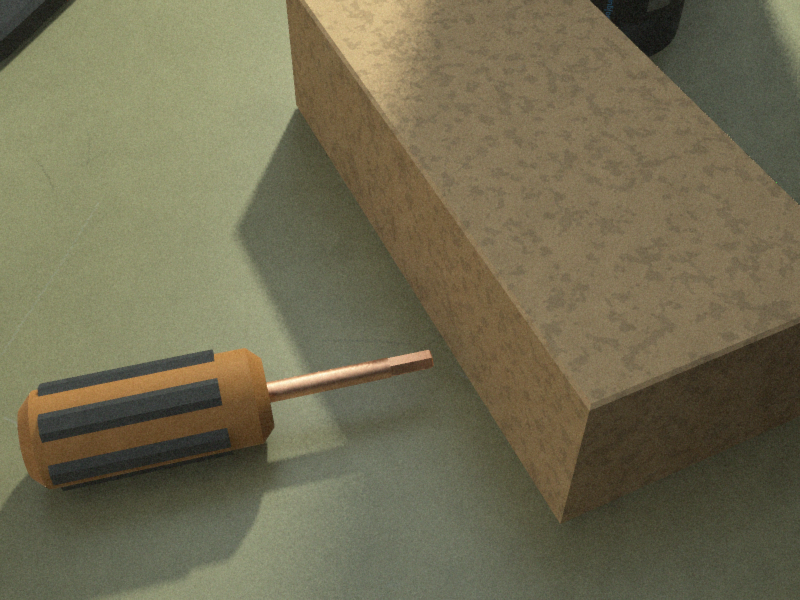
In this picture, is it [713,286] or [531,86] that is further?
[531,86]

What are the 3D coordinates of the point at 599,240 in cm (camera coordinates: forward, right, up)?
(21.2, 4.2, 1.2)

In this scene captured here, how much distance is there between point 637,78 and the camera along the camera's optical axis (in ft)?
0.808

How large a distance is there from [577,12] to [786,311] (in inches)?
4.11

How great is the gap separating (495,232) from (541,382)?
0.110 feet

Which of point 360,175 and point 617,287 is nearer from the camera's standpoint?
point 617,287

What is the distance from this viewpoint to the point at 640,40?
0.318m

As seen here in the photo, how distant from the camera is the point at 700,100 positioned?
31.2 centimetres

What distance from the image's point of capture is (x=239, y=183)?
0.288m

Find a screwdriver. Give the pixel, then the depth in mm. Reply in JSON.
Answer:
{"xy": [167, 413], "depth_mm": 213}

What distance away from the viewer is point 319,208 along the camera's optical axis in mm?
282

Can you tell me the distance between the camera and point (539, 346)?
0.646ft

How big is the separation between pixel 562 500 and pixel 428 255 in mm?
65

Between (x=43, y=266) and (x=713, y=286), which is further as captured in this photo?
(x=43, y=266)

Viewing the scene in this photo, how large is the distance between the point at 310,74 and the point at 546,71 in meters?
0.070

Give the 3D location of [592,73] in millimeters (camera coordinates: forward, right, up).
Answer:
(247, 47, 55)

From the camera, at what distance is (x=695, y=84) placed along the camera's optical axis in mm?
317

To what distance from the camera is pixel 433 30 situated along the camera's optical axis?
259mm
